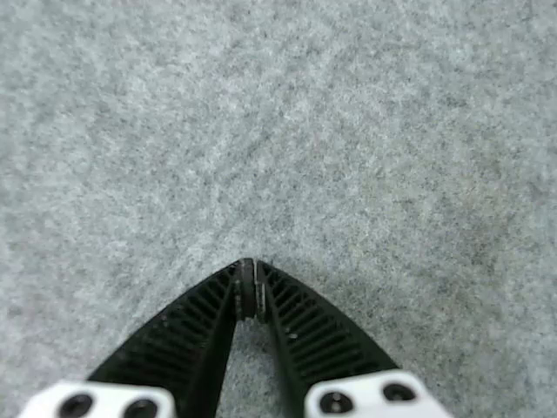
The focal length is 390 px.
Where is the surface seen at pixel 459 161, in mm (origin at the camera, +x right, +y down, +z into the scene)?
(66, -14, 136)

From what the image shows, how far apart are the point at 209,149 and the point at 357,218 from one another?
0.179ft

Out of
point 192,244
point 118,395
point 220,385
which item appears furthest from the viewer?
point 192,244

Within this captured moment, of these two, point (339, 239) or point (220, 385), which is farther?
point (339, 239)

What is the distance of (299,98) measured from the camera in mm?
135

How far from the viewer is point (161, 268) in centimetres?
12.7

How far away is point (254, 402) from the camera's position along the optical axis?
0.419 feet

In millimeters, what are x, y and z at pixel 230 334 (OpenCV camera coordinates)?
(-10, 36, 109)

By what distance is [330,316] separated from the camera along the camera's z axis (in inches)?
3.85

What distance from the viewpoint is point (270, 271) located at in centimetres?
11.8

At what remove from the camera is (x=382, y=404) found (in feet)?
0.227

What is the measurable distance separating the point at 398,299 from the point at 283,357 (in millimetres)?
60

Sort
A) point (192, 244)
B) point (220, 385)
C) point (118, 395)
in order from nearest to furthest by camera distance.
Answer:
point (118, 395), point (220, 385), point (192, 244)

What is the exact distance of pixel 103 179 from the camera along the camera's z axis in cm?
12.8

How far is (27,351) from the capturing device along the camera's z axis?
0.395 ft

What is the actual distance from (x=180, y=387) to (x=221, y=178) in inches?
2.77

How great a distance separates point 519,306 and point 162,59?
0.477 ft

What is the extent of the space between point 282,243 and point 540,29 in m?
0.118

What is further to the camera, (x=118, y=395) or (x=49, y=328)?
(x=49, y=328)

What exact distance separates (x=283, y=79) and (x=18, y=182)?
92 millimetres

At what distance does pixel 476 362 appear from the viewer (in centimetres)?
13.0

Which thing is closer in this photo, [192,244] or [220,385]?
[220,385]

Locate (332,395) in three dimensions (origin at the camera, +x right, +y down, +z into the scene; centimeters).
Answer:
(1.2, 3.5, 7.2)
